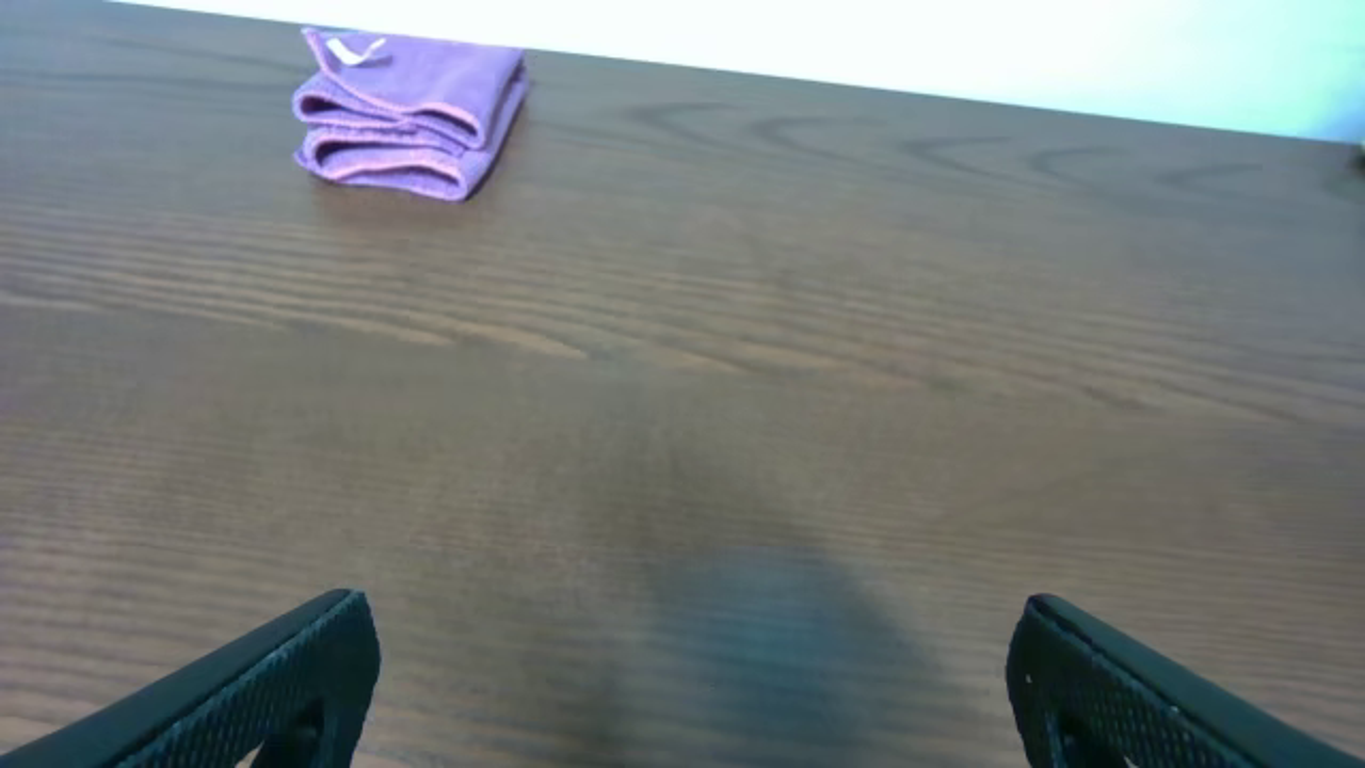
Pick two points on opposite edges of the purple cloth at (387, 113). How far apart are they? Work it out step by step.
Real size ≈ 11.8 cm
Opposite edges: (292, 103), (508, 127)
Apparent size = √((508 - 292)² + (127 - 103)²) = 217 px
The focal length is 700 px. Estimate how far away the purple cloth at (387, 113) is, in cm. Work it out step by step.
Depth = focal length × real size / apparent size = 700 × 11.8 / 217 = 38.1 cm
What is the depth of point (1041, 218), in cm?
44.7
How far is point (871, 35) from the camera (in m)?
0.560
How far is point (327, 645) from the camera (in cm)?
8.4
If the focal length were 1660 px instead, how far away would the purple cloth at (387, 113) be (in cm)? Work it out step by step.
Depth = focal length × real size / apparent size = 1660 × 11.8 / 217 = 90.3 cm
